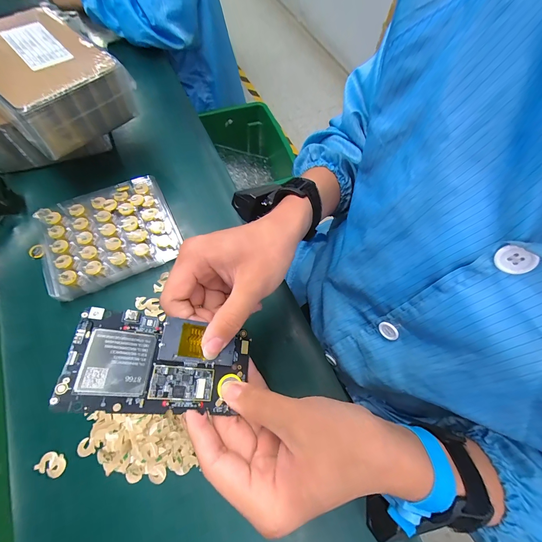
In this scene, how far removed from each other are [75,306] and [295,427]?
0.336 metres

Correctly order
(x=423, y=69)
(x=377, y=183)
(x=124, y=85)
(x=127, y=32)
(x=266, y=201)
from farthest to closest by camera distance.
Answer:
(x=127, y=32)
(x=124, y=85)
(x=266, y=201)
(x=377, y=183)
(x=423, y=69)

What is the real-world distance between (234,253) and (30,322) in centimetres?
32.3

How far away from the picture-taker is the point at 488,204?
170 millimetres

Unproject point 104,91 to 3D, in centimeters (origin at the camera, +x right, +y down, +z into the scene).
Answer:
(-21.4, -23.1, 33.8)

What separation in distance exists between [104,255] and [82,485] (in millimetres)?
258

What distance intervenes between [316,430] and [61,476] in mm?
291

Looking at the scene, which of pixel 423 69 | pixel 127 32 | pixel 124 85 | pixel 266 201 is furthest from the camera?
pixel 127 32

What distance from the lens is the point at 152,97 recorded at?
54.6cm

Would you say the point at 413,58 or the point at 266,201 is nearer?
the point at 413,58

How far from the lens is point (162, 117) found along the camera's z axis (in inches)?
21.57

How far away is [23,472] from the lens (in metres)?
0.271

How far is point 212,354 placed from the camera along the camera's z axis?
0.200 metres

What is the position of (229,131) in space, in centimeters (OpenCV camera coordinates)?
(-12.7, -42.6, 79.8)

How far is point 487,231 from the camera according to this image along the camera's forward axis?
0.171m

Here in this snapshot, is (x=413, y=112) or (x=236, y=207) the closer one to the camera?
(x=413, y=112)

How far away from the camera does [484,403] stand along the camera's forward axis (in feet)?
0.649

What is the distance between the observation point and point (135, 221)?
0.374 metres

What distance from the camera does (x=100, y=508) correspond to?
0.266 m

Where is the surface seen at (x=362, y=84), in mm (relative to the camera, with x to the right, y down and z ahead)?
(109, -221, 311)

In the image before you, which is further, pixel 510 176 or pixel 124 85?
pixel 124 85

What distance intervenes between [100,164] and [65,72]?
0.141m

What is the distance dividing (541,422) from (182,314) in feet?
0.870
